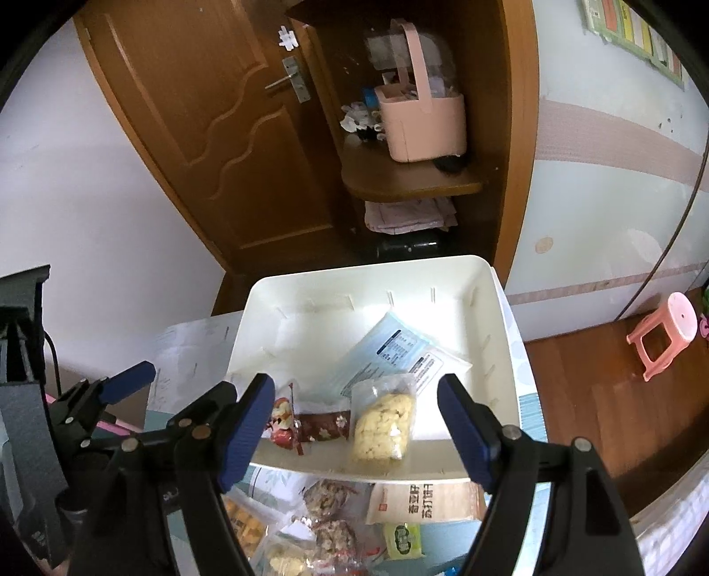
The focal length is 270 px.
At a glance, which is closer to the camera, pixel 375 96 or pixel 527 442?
pixel 527 442

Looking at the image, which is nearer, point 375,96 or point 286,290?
point 286,290

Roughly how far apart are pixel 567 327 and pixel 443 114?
0.916 metres

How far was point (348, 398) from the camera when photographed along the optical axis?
0.934 ft

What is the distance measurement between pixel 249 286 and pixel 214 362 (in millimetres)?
1118

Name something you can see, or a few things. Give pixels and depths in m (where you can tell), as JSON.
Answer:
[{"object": "small wrapper", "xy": [323, 426], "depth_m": 0.279}, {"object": "caddy", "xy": [425, 124], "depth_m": 0.433}, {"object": "flat sachet", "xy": [394, 349], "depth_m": 0.313}, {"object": "stool", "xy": [665, 332]}, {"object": "bin", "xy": [496, 312], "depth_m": 0.260}, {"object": "shelf", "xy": [411, 184], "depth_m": 0.477}]

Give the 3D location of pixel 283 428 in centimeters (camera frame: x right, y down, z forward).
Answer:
(-8.0, 13.8, 27.4)

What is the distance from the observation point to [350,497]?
244 millimetres

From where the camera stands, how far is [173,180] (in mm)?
952

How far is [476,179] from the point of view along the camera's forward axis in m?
0.446

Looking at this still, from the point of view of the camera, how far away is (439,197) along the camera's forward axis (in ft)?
2.504

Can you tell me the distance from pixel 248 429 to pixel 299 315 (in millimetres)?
332

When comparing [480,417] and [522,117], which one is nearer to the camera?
[480,417]

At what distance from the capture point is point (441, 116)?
1.364 feet

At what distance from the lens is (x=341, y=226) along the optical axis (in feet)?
4.098

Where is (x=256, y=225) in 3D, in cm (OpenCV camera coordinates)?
(-48.4, -38.9, 123.0)

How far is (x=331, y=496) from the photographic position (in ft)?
0.775

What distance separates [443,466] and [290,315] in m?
0.301
